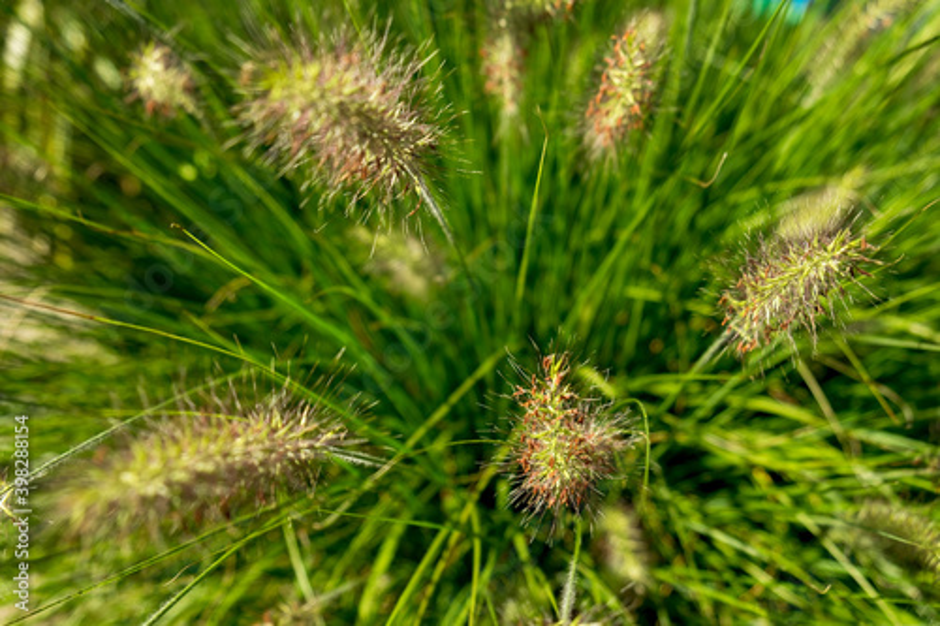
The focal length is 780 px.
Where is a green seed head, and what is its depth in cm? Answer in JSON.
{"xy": [341, 113], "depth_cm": 20.0}
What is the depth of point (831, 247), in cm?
19.6
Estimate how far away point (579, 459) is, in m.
0.202
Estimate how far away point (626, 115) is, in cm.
24.2
